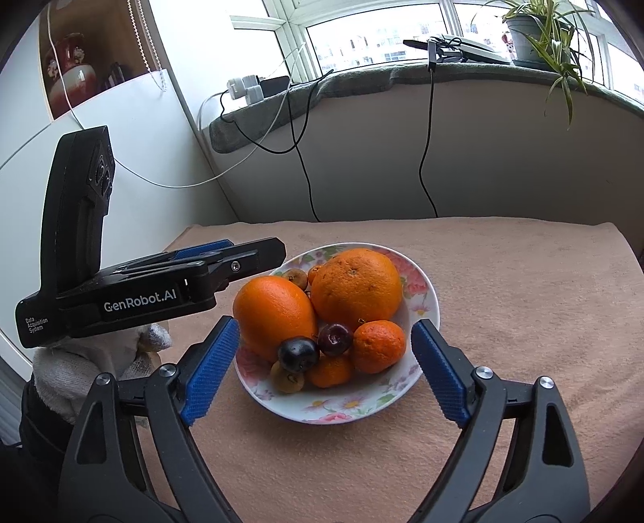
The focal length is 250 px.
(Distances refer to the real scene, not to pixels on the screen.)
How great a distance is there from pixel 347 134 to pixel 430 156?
0.145 meters

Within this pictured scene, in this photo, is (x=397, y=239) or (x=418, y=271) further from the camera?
(x=397, y=239)

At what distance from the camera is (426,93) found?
29.8 cm

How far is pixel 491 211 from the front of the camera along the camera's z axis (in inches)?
14.81

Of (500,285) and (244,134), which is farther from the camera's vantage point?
(244,134)

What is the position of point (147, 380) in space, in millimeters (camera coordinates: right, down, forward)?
(-61, 44, 61)

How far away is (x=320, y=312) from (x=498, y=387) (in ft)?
0.482

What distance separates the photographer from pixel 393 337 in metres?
0.150

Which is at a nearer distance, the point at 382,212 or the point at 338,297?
the point at 338,297

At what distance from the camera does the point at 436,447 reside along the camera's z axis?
0.116 meters

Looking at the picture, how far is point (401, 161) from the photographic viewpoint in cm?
38.7

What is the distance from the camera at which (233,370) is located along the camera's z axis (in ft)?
0.710

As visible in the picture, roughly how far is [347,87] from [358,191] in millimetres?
195

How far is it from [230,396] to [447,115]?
0.461 metres

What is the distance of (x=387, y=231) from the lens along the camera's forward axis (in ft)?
1.012

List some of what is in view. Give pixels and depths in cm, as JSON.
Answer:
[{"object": "white floral plate", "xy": [423, 290], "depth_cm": 19.1}]

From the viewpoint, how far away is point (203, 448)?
0.494 feet

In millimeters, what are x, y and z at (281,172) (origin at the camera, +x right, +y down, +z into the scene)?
(-87, -169, 494)
